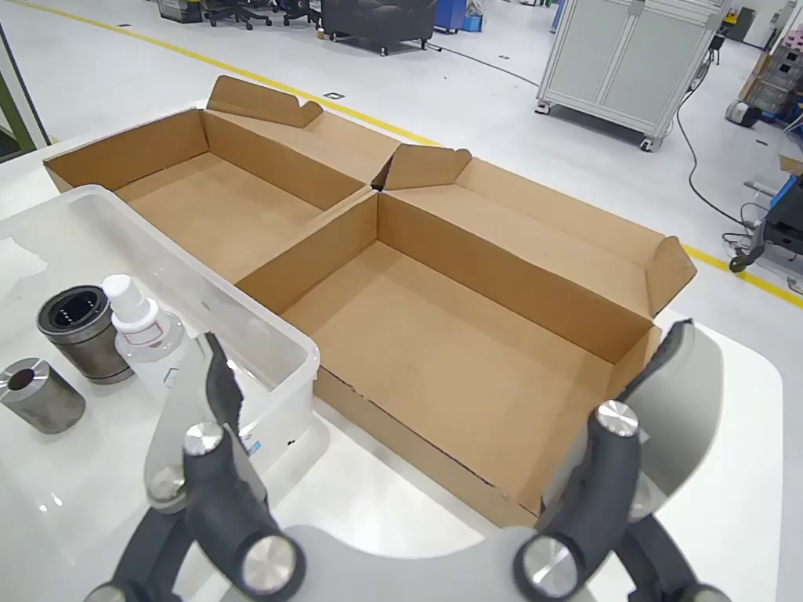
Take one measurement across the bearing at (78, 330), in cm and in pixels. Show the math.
Actual size ≈ 7.9 cm
Edges: (65, 290), (95, 382)
Apparent size = √((95 − 65)² + (382 − 290)²) = 97 px
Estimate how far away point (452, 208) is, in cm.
46.4
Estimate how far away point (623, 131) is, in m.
2.931
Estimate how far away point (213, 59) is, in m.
2.846
